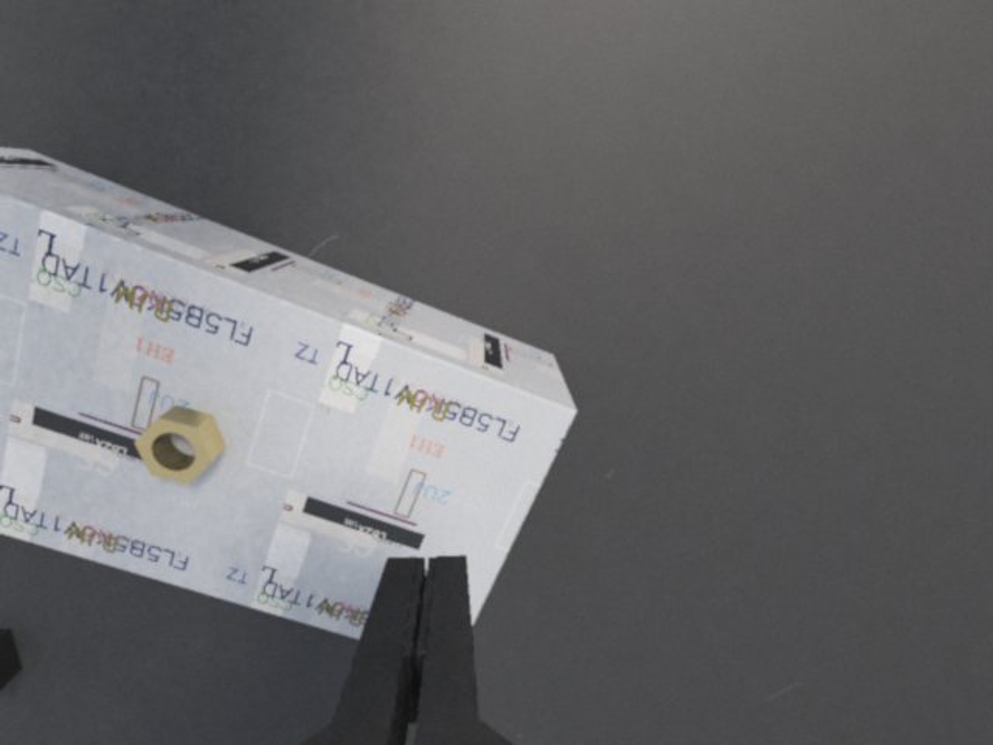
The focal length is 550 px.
- How far forward along the gripper's axis does the box seen at (289,391) sit relative to the gripper's fingertips?
(a) 174 mm
(b) 118 mm
(c) 80 mm
- (c) 80 mm
- wrist cam: the box seen at (289,391) above or below the jaws' center line, how far
Report lengths in mm.
- Up 5 mm.
- Tell me the up/down offset of the surface at (290,362) relative to the end effector's line of sight in the wrist image. Report lengths in mm.
- Up 15 mm.
- From the camera's perspective on the wrist, up or down to point at the surface at (421,339)?
(a) up
(b) down
- (a) up
